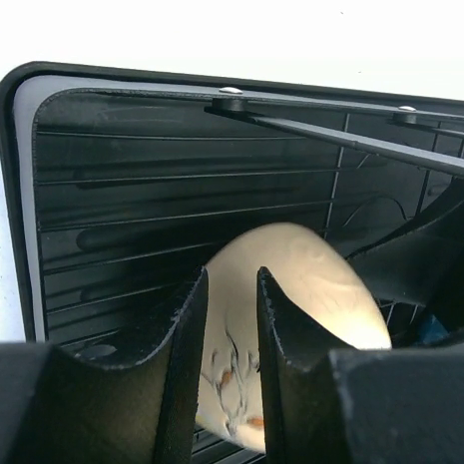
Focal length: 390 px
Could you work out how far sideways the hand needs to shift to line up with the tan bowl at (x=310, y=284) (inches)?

Roughly 1.3 inches right for the tan bowl.

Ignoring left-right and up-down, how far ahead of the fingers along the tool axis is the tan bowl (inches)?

0.4 inches ahead.

